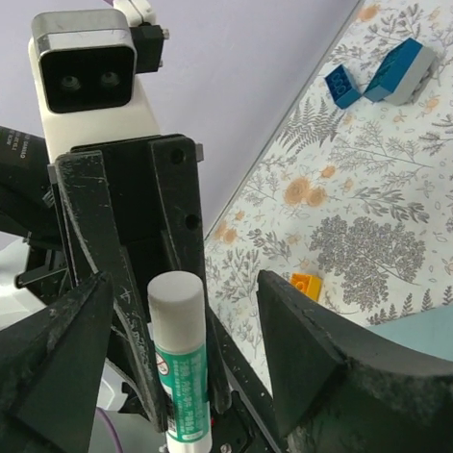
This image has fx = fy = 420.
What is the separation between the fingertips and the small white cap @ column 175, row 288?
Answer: Approx. 7 millimetres
